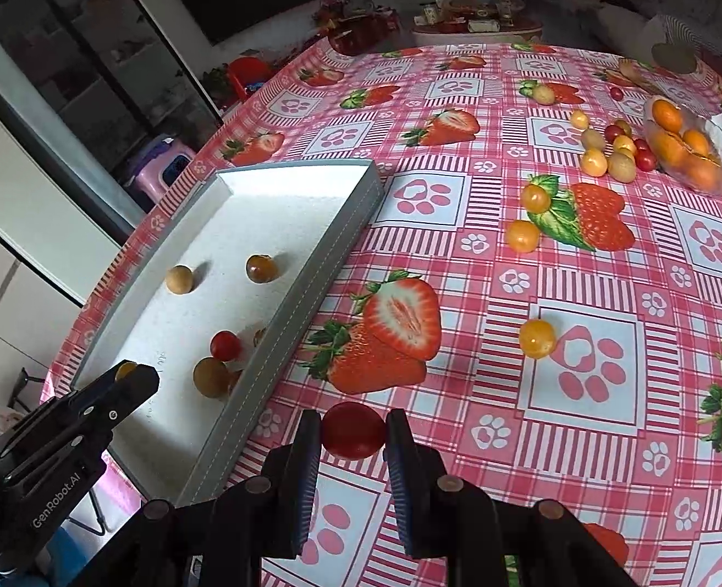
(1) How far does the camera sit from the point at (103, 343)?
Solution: Roughly 0.263 meters from the viewpoint.
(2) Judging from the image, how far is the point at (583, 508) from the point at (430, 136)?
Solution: approx 0.334 meters
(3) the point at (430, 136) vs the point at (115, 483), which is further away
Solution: The point at (430, 136) is the farther one.
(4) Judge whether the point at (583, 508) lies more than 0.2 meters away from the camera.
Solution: no
